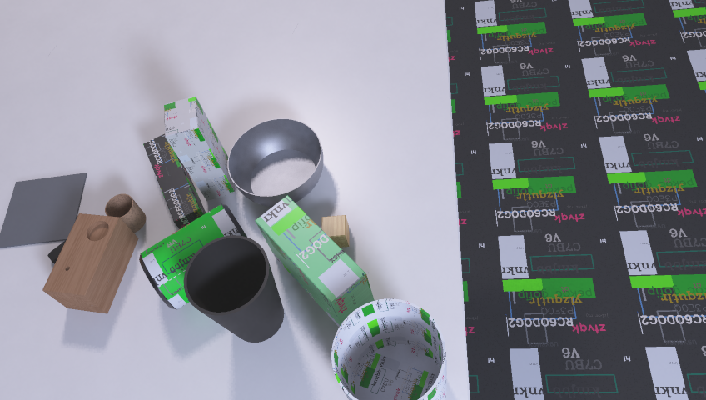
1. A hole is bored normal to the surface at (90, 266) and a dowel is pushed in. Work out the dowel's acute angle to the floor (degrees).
90
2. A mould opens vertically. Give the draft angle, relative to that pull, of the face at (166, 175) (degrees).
90
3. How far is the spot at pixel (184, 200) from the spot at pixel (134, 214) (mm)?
68
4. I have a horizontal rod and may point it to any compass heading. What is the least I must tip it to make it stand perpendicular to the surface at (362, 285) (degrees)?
0
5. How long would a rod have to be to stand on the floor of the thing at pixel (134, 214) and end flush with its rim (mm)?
34
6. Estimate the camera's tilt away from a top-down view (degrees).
34
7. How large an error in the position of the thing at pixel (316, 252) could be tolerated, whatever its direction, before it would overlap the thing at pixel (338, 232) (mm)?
5
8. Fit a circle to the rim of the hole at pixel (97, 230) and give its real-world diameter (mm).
27
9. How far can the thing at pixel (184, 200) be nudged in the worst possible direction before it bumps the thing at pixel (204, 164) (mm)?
7
